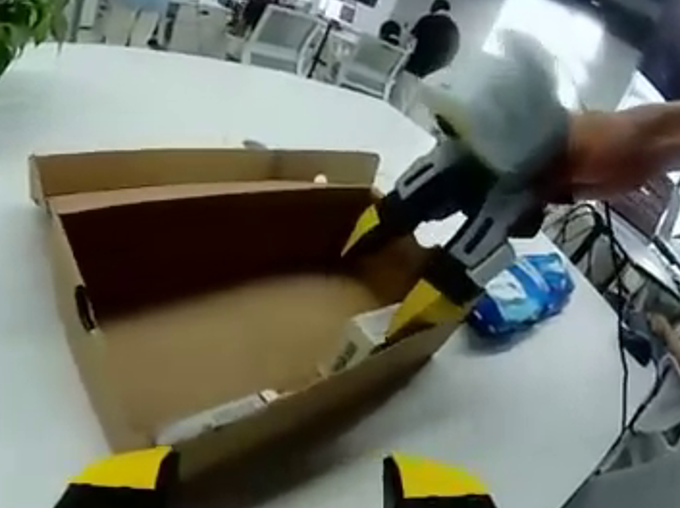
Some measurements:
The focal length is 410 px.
### Can you tell me whether pixel (243,328) or pixel (101,470) is closer to the camera?
pixel (101,470)

### Can you tell me whether pixel (291,66) or pixel (469,24) is closer to the camera?
pixel (291,66)

### Can you tell me whether pixel (432,24) or pixel (303,110) is closer to the camera?
pixel (303,110)

### Tell me the distance from the viewpoint to pixel (128,77).
654 mm

### Tell me how far it is between pixel (128,77) and pixel (303,110).
376 mm

